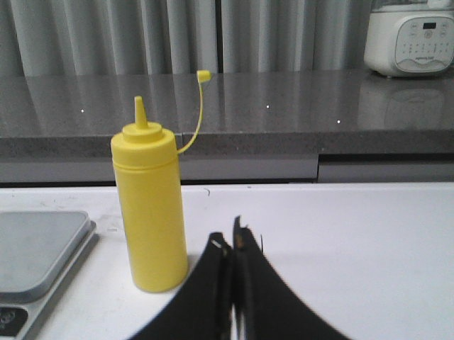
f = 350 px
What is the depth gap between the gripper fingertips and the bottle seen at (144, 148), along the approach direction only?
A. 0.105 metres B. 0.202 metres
B.
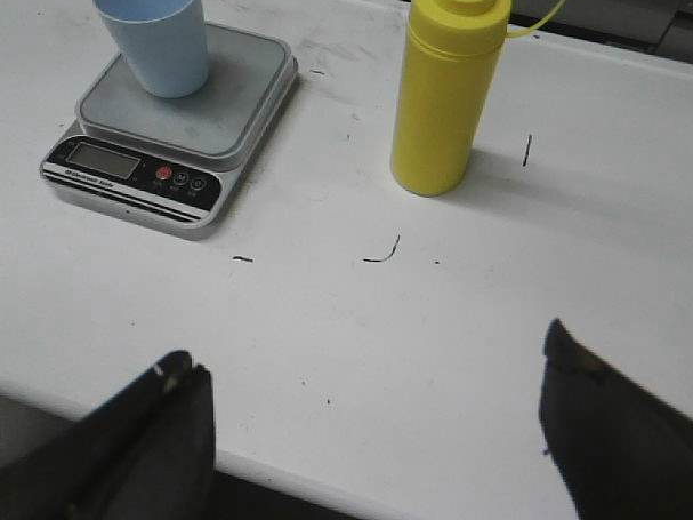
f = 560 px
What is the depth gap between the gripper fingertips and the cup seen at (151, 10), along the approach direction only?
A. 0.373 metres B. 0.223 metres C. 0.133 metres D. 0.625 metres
A.
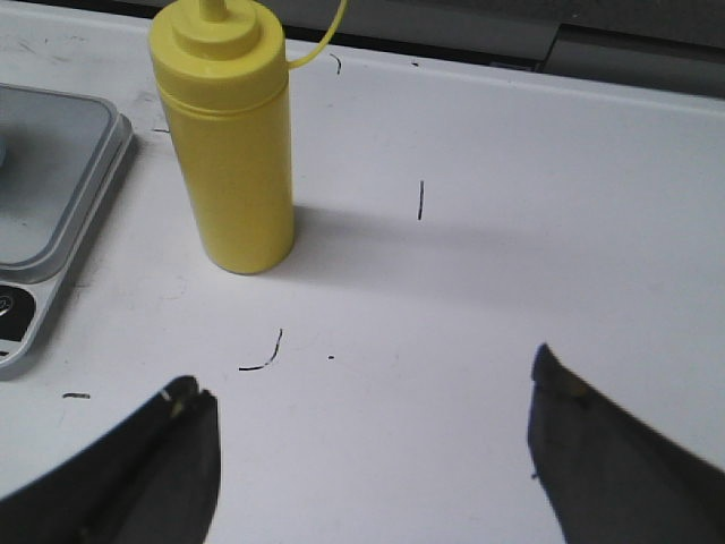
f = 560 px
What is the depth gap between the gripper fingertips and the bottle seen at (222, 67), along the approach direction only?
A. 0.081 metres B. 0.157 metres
B.
